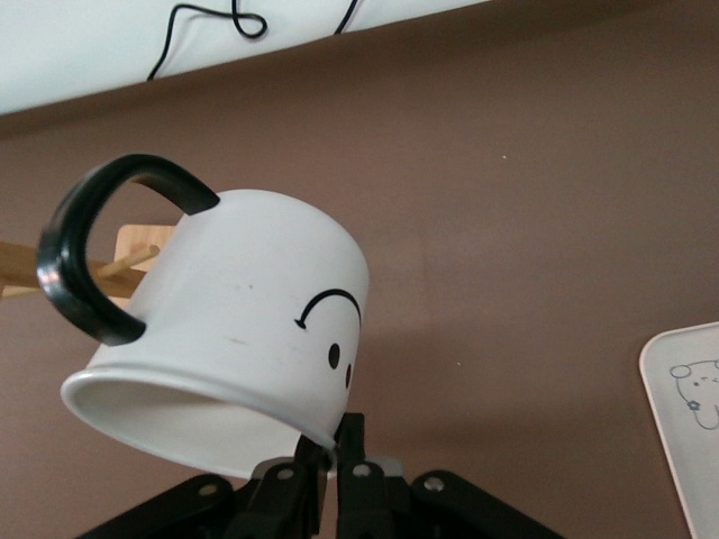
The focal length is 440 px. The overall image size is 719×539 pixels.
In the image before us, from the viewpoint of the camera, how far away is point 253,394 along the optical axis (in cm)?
11.1

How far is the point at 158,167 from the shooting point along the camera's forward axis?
0.418ft

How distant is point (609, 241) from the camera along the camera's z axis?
450mm

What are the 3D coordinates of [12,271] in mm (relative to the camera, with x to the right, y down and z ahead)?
(-225, -2, 277)

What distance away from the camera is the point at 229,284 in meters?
0.127

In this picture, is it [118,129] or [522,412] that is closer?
[522,412]

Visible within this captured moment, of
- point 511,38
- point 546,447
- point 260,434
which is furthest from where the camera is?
point 511,38

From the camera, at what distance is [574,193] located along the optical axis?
0.463 meters

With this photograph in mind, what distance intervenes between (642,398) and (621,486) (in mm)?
88

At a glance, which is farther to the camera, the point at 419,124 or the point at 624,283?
the point at 419,124

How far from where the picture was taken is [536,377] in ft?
1.458

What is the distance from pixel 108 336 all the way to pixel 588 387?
44.7 cm

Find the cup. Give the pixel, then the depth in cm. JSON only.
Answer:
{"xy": [246, 326], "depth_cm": 12.0}

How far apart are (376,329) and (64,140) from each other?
50.4 cm

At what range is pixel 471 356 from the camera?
1.506ft

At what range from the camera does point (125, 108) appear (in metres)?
0.583

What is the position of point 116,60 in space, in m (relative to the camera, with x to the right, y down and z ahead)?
(-0.344, -0.299, 0.601)

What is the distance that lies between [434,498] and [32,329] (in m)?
0.640
